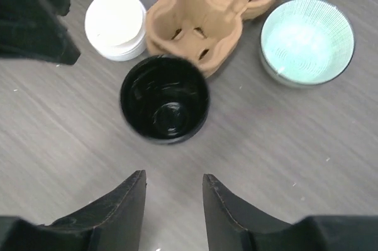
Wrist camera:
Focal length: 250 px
How far is the brown cardboard cup carrier at (196, 28) from where the picture was taken? (Unit: cm) Tell me briefly. -> Around 33.3 cm.
Is the teal bowl at (307, 41) or the black paper cup at (164, 100) nearer my end effector? Tell me briefly. -> The black paper cup, it's closer.
left or right of the gripper, the loose white lid at (114, 25)? Tell me briefly. -> The answer is left.
Should you shift left or right to be lined up with the brown cardboard cup carrier at (196, 28)? Tell me briefly. -> Right, judging by the image.
if the hand moves 60 cm straight ahead, does it still fall short of the loose white lid at (114, 25) -> no
